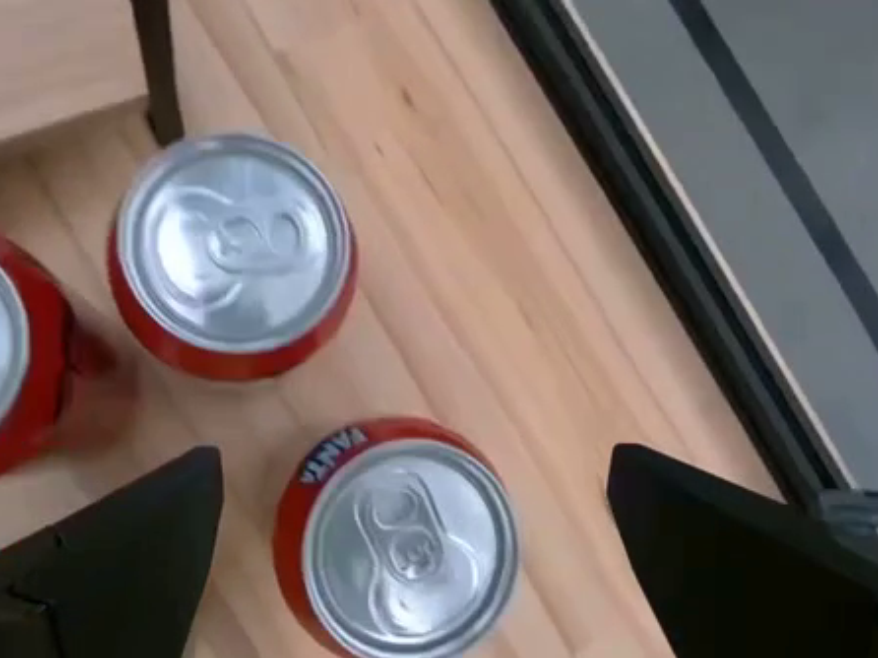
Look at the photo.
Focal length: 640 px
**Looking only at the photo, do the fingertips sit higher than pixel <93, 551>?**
Yes

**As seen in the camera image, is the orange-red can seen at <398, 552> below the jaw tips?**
Yes

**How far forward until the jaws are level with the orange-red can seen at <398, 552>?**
2.7 centimetres

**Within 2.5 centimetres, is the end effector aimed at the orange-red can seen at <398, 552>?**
No

